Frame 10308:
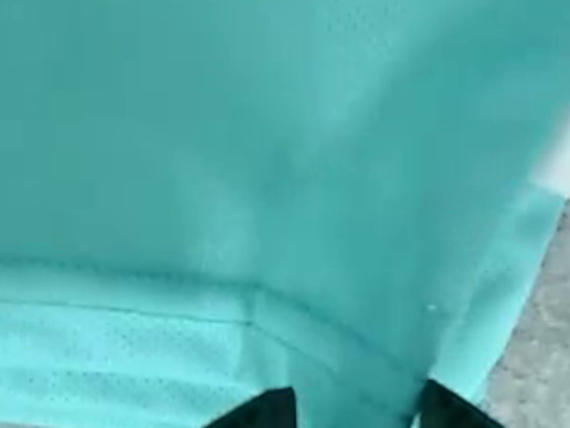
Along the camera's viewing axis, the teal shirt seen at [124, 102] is 123 millimetres out.
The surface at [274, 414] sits 124 millimetres from the camera.
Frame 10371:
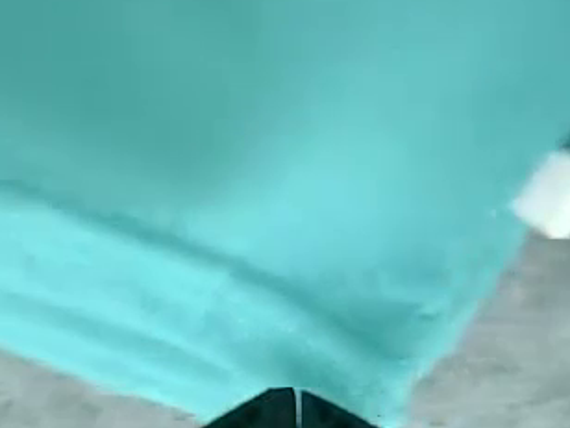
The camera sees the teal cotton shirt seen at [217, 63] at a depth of 152 millimetres.
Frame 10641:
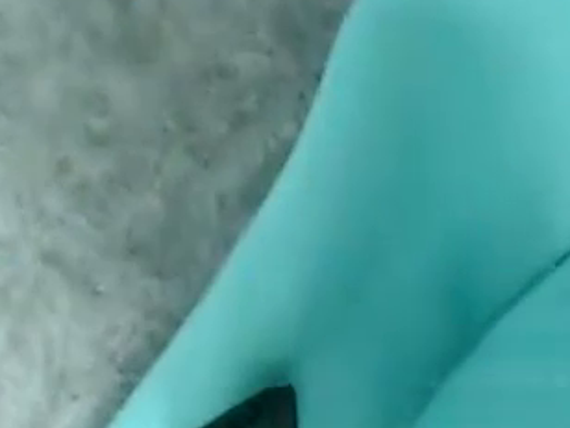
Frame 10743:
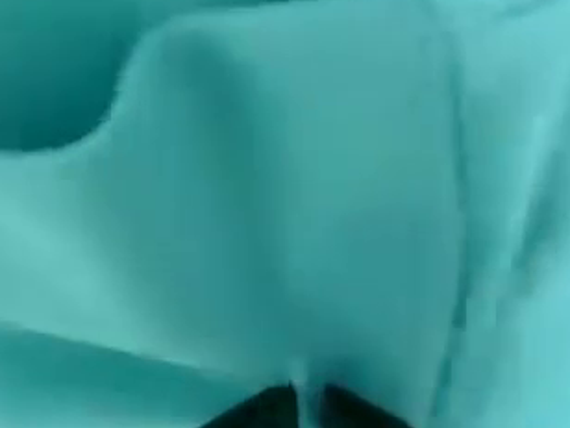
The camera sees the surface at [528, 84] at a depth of 117 millimetres.
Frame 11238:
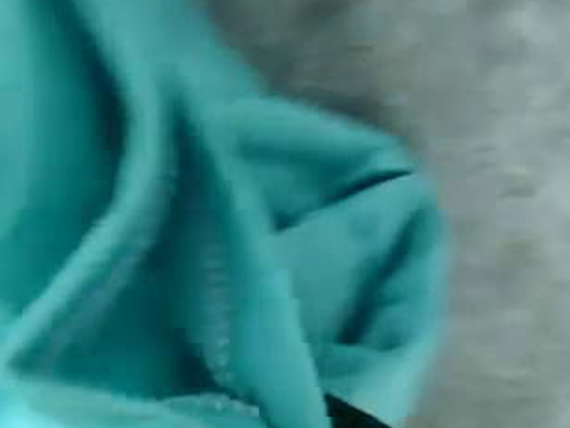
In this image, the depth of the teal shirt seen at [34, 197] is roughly 136 millimetres.
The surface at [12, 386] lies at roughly 139 millimetres from the camera.
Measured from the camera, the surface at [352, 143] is 143 millimetres away.
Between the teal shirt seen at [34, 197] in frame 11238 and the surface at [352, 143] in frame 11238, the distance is 52 millimetres.
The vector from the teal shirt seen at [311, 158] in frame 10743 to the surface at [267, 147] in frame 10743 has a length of 7 millimetres.
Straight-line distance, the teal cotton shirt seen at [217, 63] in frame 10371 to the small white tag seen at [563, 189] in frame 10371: 71 millimetres.
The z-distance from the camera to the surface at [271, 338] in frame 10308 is 133 millimetres.
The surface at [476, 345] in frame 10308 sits 140 millimetres from the camera.
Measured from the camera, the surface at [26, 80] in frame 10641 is 118 millimetres away.
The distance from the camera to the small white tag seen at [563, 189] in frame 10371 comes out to 163 millimetres.
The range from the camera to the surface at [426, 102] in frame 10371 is 155 millimetres.
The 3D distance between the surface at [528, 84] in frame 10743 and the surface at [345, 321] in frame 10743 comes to 46 millimetres.
